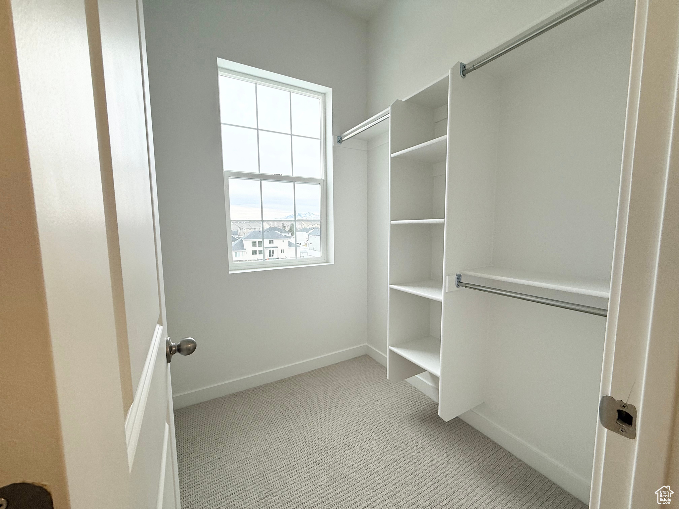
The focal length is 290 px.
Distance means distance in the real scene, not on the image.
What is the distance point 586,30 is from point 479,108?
470 mm

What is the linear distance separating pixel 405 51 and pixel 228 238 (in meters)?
1.98

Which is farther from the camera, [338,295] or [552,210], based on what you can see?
[338,295]

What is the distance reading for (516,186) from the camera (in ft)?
5.18

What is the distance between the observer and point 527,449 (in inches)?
63.2

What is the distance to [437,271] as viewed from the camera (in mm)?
2109

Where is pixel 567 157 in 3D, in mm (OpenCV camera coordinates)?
(1079, -460, 1376)

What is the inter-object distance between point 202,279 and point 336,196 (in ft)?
4.26

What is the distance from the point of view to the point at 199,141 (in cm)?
204

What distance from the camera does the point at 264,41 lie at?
7.20ft

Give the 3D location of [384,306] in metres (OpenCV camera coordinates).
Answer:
(0.41, 0.47, 2.65)

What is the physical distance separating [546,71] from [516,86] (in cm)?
15

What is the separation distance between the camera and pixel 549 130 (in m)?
1.43

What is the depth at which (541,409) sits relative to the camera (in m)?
1.55

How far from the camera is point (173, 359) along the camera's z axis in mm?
2031

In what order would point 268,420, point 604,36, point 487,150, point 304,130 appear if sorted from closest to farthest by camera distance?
point 604,36 < point 487,150 < point 268,420 < point 304,130

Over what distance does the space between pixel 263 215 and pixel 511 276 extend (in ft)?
6.06

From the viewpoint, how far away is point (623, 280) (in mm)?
507

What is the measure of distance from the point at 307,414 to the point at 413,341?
904mm

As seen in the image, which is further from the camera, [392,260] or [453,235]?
[392,260]

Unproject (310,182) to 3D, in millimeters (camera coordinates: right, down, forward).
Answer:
(-258, -652, 2613)

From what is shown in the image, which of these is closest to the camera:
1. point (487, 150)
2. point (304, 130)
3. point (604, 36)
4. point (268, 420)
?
point (604, 36)
